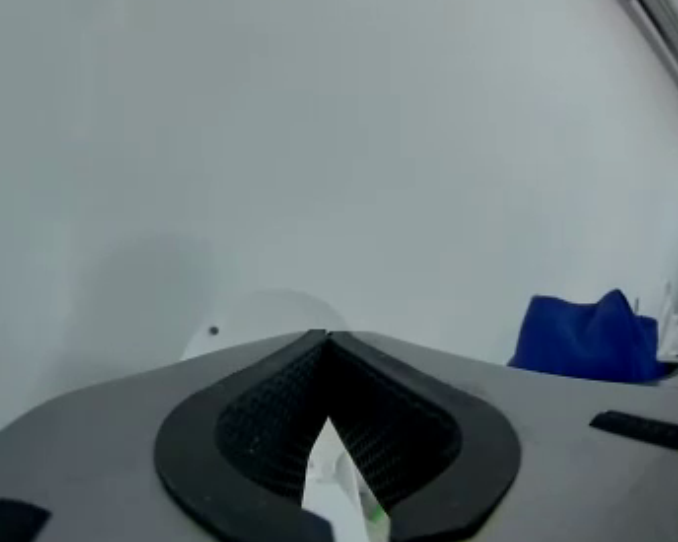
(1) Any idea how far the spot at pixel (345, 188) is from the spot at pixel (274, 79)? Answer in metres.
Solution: 0.367 metres
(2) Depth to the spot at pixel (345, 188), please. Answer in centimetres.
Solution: 83.7 centimetres
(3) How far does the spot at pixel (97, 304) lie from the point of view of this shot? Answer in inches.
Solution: 29.7 inches
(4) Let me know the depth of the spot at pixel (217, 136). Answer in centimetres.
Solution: 67.5 centimetres
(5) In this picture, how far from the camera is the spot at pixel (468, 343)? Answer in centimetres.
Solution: 126.4 centimetres
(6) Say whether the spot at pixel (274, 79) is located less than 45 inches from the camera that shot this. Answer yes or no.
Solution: Yes
